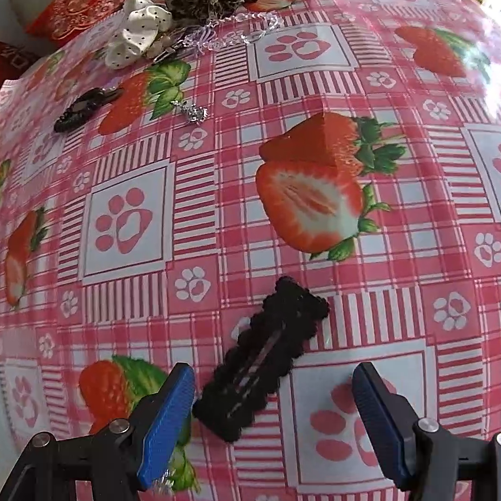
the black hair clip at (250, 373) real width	2.6cm
